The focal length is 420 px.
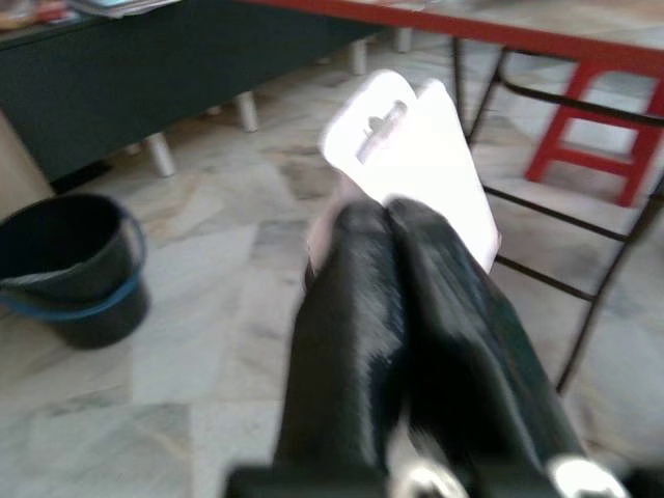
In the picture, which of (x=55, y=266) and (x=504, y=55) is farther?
(x=55, y=266)

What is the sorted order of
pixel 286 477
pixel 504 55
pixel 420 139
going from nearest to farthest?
pixel 286 477
pixel 420 139
pixel 504 55

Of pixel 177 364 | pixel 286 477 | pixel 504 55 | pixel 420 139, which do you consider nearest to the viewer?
pixel 286 477

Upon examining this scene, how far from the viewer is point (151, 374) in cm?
93.4

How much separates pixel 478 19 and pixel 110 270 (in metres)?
0.815

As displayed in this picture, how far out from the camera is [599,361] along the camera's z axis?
2.950 feet

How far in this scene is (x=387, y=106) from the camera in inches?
4.23

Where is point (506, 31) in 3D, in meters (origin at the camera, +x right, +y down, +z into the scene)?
(0.171, -0.212, 0.404)

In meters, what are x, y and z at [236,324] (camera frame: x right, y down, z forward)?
(-0.231, 0.183, 1.014)

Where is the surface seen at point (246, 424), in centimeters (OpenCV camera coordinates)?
(-17.4, 35.9, 85.3)

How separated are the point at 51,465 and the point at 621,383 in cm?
117.0

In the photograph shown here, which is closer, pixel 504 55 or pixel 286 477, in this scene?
pixel 286 477

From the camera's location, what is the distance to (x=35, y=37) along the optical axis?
36.67 inches

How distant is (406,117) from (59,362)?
1115mm

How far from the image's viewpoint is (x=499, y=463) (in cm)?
6.1

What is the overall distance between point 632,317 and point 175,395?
1040 mm

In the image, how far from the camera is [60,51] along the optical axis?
0.977m

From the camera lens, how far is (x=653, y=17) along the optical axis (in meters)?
0.341

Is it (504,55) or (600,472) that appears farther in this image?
(504,55)

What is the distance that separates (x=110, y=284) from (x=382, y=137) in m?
0.926

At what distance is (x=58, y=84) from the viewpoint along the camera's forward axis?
3.300 feet

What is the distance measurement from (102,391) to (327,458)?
1.031m

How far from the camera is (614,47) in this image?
0.359m
